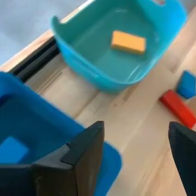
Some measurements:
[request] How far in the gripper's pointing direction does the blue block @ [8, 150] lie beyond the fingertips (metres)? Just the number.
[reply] 0.078
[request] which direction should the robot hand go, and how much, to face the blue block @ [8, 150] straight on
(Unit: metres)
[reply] 0.147 left, 0.072 down
